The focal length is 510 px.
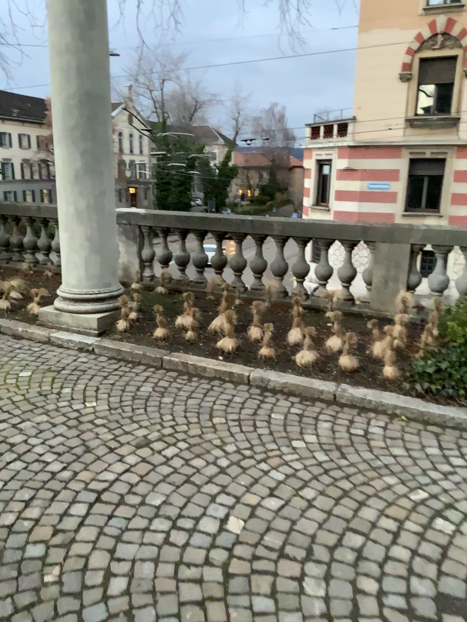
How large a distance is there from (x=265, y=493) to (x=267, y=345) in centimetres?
193

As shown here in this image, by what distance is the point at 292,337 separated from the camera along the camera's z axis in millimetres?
4551

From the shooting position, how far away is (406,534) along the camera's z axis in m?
2.35

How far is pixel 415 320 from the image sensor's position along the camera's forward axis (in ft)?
14.7

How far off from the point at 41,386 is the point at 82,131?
2311 millimetres

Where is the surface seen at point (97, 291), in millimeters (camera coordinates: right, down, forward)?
(-1310, -122, 4980)

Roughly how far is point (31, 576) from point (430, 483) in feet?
6.53

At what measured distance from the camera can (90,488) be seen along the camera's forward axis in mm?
2619

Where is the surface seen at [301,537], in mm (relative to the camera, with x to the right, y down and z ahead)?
(311, 1050, 2316)

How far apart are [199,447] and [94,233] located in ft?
8.55

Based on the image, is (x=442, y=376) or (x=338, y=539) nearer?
(x=338, y=539)

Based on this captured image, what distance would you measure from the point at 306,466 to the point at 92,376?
6.35 ft

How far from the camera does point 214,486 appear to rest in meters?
2.67

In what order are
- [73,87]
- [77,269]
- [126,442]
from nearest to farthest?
[126,442] → [73,87] → [77,269]

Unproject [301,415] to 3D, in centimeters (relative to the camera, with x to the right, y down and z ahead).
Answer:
(47, 76, 349)

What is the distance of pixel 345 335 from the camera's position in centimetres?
449

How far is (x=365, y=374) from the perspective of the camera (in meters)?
3.90

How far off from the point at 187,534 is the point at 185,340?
2424mm

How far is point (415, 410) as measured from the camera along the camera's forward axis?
11.6 feet

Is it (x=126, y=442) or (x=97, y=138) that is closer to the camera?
(x=126, y=442)

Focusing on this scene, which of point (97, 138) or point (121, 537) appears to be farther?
point (97, 138)

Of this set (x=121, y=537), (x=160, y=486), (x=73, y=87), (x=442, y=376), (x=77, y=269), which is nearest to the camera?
(x=121, y=537)

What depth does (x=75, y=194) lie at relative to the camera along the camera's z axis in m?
4.76
